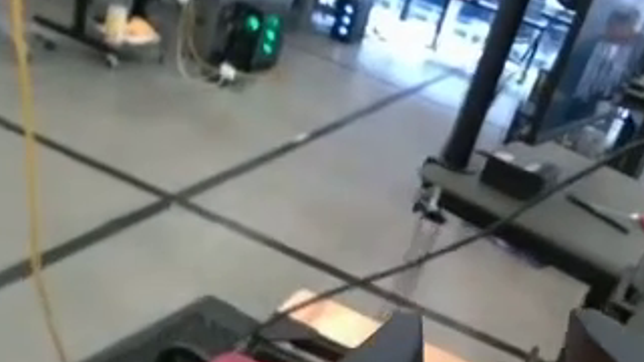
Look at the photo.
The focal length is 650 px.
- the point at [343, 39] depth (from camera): 20.3 ft.
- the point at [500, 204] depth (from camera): 3.5 ft.
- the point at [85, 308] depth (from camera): 7.1 ft.
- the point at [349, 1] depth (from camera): 19.7 ft.
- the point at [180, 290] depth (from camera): 7.8 ft.
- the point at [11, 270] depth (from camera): 7.4 ft.
